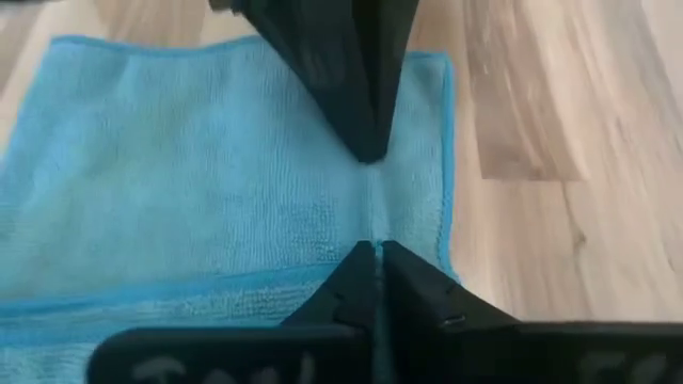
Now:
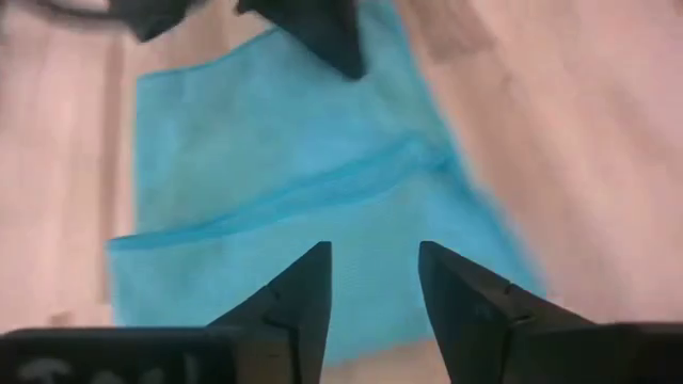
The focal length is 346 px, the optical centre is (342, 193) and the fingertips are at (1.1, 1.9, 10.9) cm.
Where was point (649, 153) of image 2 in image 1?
out of view
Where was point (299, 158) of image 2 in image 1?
[243, 245]
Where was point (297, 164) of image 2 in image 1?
[237, 252]
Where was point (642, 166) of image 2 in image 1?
out of view
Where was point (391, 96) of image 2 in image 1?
[406, 205]
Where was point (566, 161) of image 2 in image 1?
out of view
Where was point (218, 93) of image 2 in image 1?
[164, 102]
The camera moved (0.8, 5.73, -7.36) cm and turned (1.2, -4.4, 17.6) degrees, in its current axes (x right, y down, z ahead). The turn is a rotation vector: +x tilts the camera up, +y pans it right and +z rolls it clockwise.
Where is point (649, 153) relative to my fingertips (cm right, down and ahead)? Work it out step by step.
In image 1: out of view, so can't triangulate
Depth by eye ≈ 16.9 cm
Right of the camera ≈ 15.2 cm
Down from the camera ≈ -2.0 cm
Offset = (right, down, depth) - fingertips = (15.2, -2.0, 16.9) - (1.1, 1.9, 10.9) = (14.1, -3.9, 6.0) cm
Between the fingers? no
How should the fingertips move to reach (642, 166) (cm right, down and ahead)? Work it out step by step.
In image 1: out of view, so can't triangulate
Depth by eye ≈ 16.7 cm
Right of the camera ≈ 14.7 cm
Down from the camera ≈ -1.3 cm
Offset = (right, down, depth) - fingertips = (14.7, -1.3, 16.7) - (1.1, 1.9, 10.9) = (13.6, -3.2, 5.8) cm
Between the fingers? no
